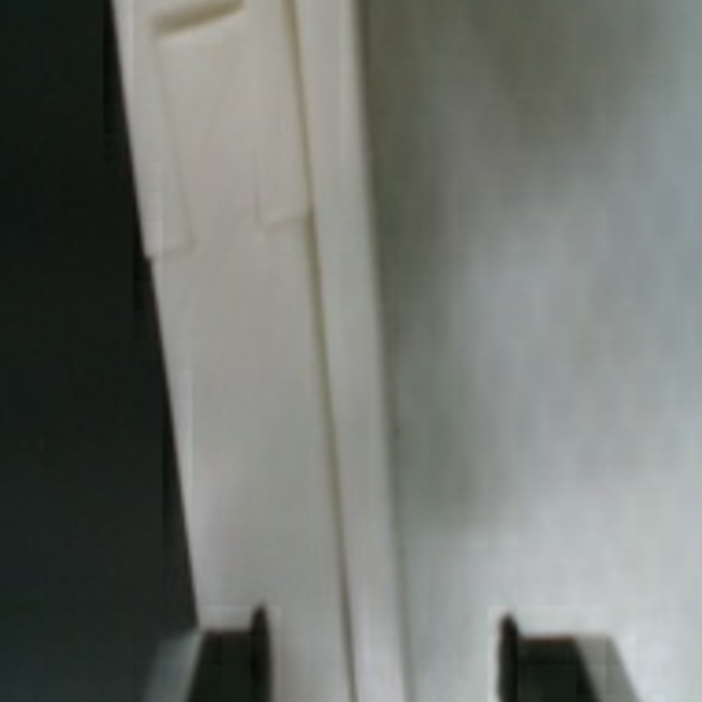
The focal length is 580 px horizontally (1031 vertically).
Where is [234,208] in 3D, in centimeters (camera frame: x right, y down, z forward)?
(-1.5, -1.0, 7.5)

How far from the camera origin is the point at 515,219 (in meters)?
0.097

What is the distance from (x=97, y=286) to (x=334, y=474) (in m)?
0.054

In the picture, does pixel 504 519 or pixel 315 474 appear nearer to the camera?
pixel 315 474

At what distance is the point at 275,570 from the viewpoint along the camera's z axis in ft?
0.266

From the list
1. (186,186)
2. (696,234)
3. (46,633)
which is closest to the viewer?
(186,186)

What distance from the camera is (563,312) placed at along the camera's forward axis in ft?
0.324

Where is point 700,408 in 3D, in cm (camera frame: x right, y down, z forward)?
(5.9, 0.5, 9.9)

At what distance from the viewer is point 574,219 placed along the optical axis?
9.7 cm

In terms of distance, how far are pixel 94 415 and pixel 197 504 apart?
40 mm

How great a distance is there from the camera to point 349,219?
0.242 feet

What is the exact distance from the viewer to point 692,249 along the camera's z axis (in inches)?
3.78

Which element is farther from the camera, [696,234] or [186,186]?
[696,234]

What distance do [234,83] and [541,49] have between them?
0.050m

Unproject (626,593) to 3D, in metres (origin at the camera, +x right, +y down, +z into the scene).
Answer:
(0.049, 0.024, 0.104)

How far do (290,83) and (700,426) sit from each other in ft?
0.250

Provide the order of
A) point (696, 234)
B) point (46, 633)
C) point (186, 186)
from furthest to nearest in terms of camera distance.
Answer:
point (46, 633) → point (696, 234) → point (186, 186)

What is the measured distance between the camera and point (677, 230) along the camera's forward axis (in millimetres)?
96

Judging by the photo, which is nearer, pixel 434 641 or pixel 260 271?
pixel 260 271

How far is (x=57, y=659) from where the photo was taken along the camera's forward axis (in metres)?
0.116

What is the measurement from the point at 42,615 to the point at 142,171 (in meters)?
0.068

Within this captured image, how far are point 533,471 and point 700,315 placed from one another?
0.030m

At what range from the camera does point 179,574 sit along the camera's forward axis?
112mm
